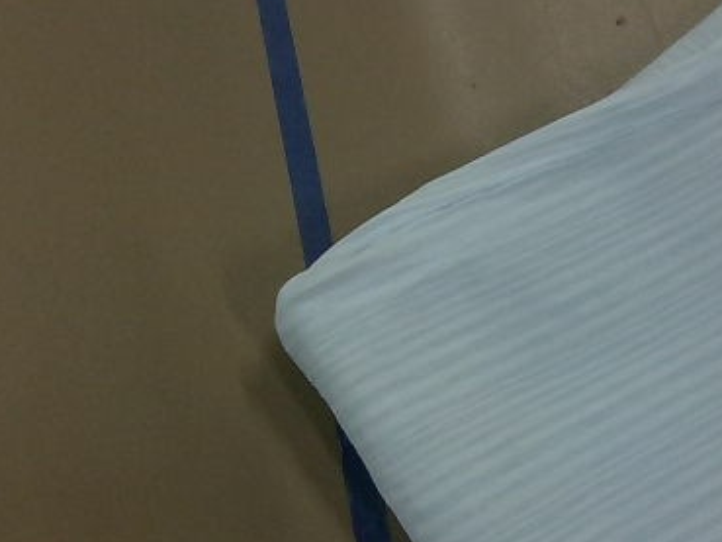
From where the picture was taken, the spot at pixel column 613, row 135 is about 30 centimetres away.
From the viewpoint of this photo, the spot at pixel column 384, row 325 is 27 centimetres away.
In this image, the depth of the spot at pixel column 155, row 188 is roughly 30 centimetres.
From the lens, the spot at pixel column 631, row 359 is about 28 centimetres away.
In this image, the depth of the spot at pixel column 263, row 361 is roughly 28 centimetres.
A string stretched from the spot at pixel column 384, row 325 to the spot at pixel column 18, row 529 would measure 12 centimetres.
